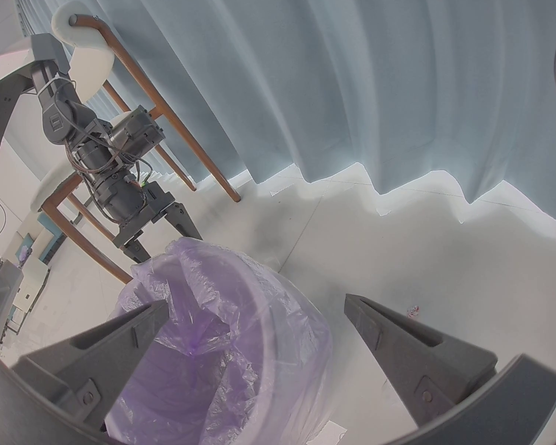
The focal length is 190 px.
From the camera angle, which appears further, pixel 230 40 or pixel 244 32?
pixel 230 40

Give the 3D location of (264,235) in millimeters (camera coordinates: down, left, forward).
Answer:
(30, 33, 460)

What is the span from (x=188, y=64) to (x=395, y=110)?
0.476m

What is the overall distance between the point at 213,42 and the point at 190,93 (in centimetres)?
17.7

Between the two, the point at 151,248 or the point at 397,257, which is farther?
the point at 151,248

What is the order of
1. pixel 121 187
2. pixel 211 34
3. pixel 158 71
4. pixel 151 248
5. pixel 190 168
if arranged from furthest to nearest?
pixel 190 168
pixel 151 248
pixel 158 71
pixel 211 34
pixel 121 187

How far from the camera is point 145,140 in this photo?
22.3cm

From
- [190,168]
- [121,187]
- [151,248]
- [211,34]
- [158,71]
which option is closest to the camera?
[121,187]

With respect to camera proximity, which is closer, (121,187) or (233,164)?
(121,187)

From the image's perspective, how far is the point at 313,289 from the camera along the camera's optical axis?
36.3 centimetres

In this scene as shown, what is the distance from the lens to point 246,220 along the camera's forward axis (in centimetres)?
50.9

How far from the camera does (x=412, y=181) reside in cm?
42.2

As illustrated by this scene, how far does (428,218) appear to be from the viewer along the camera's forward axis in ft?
1.155

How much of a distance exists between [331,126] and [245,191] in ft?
1.034

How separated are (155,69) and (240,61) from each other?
0.299 m

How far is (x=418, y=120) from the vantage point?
11.47 inches

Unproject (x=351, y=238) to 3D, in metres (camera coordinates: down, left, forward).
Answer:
(0.035, -0.157, 0.401)

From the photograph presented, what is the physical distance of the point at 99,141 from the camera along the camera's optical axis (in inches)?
7.67

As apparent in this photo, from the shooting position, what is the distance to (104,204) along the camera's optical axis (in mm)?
219

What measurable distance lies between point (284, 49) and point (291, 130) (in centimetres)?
17.7

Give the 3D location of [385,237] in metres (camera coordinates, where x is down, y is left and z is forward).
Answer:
(0.032, -0.222, 0.375)

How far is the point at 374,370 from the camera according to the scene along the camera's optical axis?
24.1 centimetres

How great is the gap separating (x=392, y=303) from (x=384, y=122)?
312mm
